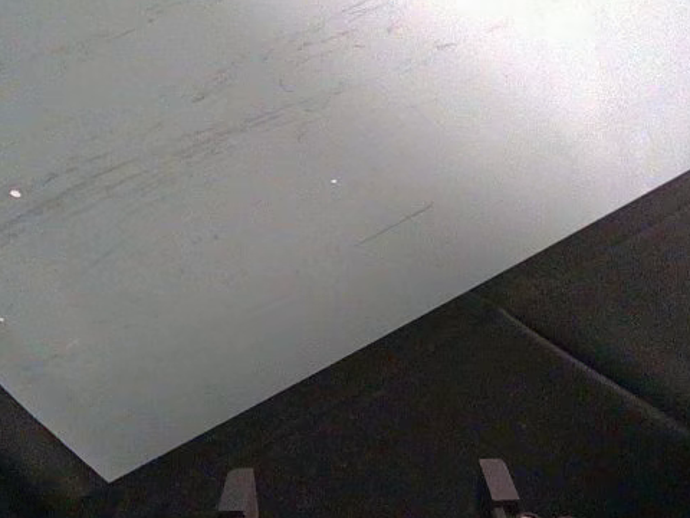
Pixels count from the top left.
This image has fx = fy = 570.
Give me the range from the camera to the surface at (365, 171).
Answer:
The depth of the surface at (365, 171) is 70.3 centimetres.
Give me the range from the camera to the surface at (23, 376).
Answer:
The depth of the surface at (23, 376) is 64.4 centimetres.
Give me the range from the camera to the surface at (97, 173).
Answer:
The depth of the surface at (97, 173) is 60.2 centimetres.
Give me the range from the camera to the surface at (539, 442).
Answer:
The depth of the surface at (539, 442) is 31.5 centimetres.
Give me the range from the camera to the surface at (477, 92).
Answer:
The depth of the surface at (477, 92) is 72.0 centimetres.
